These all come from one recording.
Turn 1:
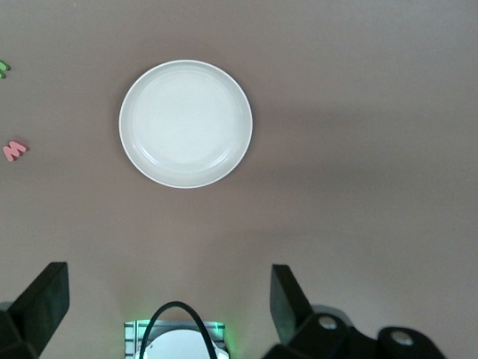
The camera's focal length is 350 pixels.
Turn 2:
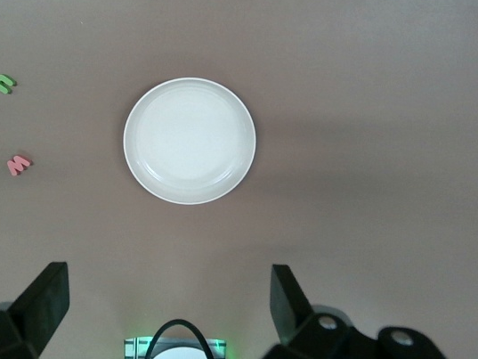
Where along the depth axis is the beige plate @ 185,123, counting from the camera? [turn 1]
The depth is 53.2cm.
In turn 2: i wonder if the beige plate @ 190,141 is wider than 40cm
no
